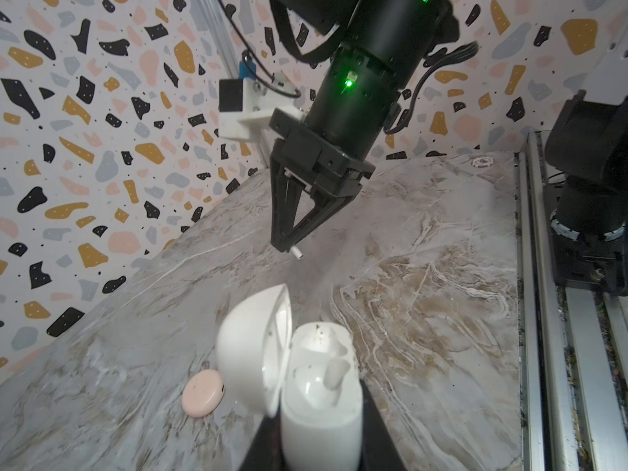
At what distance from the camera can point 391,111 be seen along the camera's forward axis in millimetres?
198

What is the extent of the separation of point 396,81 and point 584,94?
0.751 ft

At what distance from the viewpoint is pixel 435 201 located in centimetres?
48.3

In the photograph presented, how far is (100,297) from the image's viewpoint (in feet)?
1.890

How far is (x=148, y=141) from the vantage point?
64.6cm

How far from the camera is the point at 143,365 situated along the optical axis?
38.4 cm

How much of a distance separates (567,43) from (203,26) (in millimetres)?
818

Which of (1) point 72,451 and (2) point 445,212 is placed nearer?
(1) point 72,451

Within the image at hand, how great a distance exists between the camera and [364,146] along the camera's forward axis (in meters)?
0.202

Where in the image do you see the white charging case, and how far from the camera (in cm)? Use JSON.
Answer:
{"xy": [321, 411], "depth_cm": 5.9}

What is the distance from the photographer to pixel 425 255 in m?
0.387

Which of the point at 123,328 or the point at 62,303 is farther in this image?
the point at 62,303

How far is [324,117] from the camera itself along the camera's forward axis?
0.195m

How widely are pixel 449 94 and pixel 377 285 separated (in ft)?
1.614

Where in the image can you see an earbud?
(296, 252)

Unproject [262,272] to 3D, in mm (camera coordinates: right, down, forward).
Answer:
(-90, 63, 468)

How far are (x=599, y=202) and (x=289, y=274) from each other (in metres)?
0.405

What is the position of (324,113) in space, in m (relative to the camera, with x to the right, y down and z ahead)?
(0.008, -0.081, 0.195)

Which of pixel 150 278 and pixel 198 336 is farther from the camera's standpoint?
pixel 150 278
